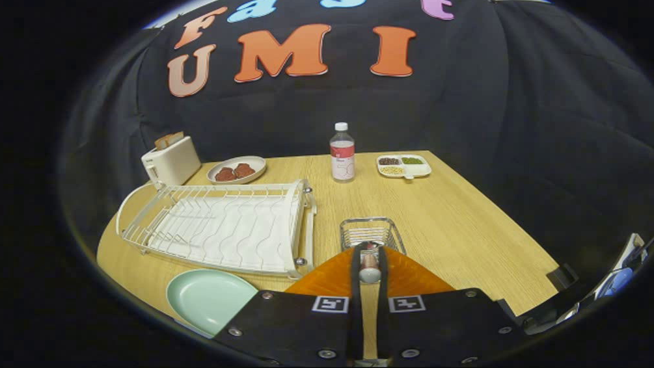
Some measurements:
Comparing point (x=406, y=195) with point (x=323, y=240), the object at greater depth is point (x=406, y=195).
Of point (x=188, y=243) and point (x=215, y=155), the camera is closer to point (x=188, y=243).
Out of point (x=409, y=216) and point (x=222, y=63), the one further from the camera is point (x=222, y=63).
